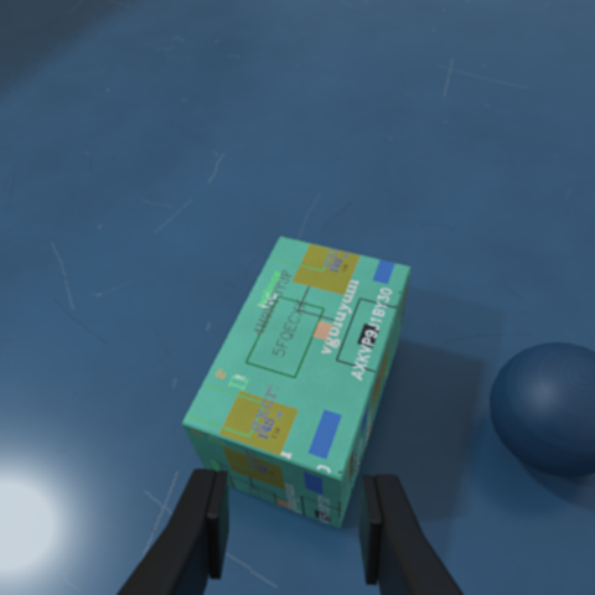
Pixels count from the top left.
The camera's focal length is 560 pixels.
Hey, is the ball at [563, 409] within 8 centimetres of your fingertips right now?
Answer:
no
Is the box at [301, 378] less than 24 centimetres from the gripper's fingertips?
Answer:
yes
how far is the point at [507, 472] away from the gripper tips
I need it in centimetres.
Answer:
Approximately 16.9 centimetres.
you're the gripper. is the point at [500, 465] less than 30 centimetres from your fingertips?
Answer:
yes
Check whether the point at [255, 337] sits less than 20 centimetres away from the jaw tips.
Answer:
yes
